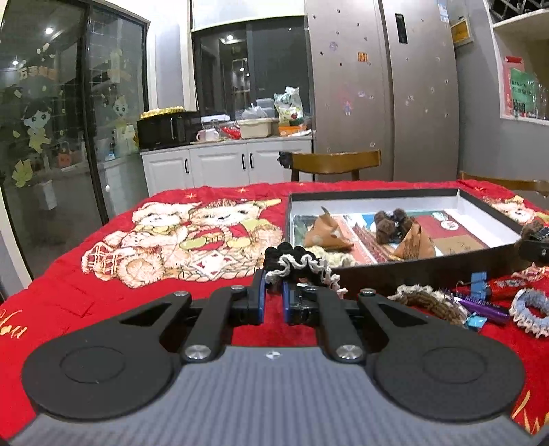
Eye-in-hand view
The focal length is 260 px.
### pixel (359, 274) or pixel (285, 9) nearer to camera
pixel (359, 274)

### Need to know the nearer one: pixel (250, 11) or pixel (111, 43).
pixel (111, 43)

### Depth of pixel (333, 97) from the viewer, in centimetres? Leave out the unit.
124

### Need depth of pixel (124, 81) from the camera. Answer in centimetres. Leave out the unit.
166

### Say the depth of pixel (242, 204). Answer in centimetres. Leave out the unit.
49

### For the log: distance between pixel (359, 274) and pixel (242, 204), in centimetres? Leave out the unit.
33

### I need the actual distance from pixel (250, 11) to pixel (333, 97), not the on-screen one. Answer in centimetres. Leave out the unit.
135

